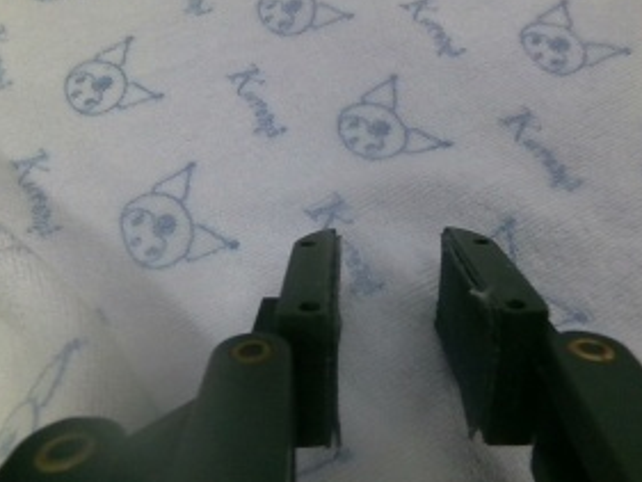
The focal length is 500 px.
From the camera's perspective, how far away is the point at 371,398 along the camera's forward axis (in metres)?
0.091

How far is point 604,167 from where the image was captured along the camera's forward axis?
12.7 centimetres

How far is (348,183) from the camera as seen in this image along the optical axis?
13.7cm

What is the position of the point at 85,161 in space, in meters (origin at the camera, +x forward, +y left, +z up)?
(0.147, 0.068, 0.023)

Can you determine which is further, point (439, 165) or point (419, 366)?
point (439, 165)

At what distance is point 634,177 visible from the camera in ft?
0.410

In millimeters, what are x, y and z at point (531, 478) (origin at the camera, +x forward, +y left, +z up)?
(82, -36, -40)

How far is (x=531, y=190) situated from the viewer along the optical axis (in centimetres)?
12.6

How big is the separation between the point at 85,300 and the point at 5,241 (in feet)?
0.097

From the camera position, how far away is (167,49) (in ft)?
0.554

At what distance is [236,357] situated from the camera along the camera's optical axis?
0.224 ft

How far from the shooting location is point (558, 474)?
0.063m

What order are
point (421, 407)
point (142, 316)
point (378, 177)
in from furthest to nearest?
point (378, 177), point (142, 316), point (421, 407)

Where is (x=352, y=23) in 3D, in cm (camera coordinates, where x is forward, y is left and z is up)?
(16.0, -1.1, 7.0)

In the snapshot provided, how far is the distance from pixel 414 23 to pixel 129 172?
0.098 metres

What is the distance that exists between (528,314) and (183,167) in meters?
0.104

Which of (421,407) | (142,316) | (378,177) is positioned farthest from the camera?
(378,177)

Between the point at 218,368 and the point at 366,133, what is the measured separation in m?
0.094

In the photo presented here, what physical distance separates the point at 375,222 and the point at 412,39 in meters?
0.068

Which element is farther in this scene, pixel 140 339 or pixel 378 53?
pixel 378 53

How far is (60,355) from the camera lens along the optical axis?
103 millimetres

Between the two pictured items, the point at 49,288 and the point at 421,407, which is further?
the point at 49,288
